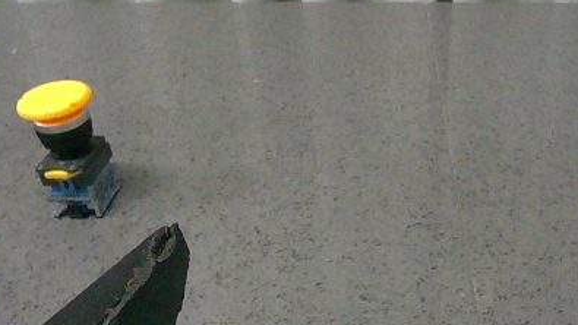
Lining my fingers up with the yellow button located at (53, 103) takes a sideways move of 17.4cm to the left.
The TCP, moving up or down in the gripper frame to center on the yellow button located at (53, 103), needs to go 8.5cm down.
